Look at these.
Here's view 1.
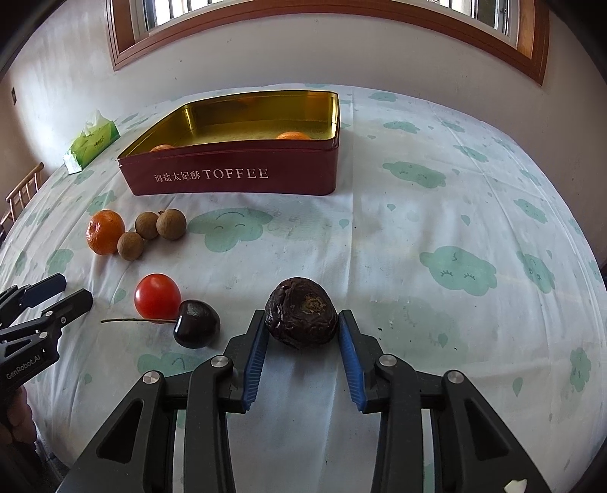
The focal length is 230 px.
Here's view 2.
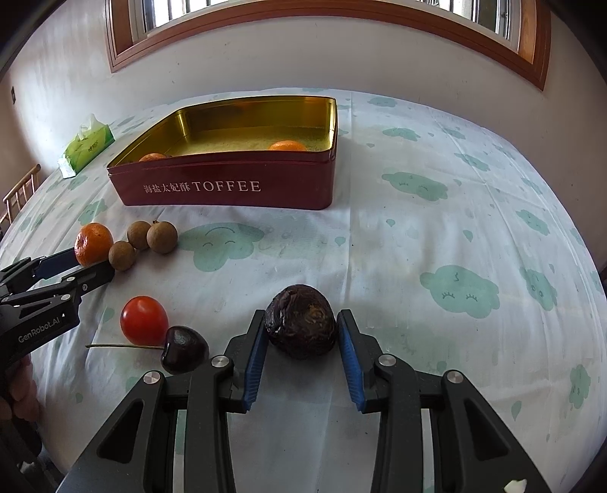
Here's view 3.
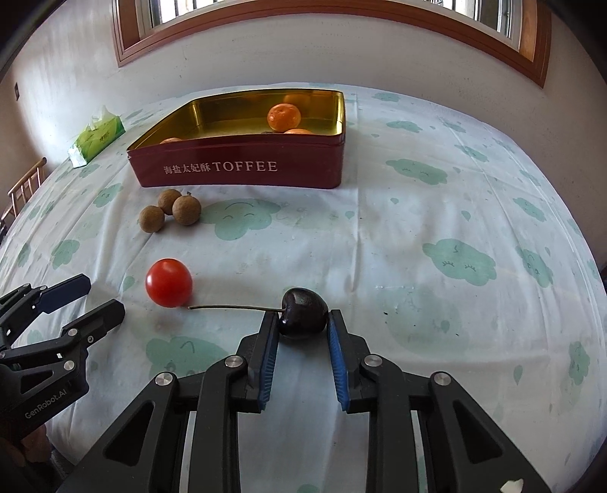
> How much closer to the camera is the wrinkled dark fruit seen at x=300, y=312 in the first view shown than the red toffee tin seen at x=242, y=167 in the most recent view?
0.083 meters
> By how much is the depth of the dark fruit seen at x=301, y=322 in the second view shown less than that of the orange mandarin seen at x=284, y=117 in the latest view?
0.149 meters
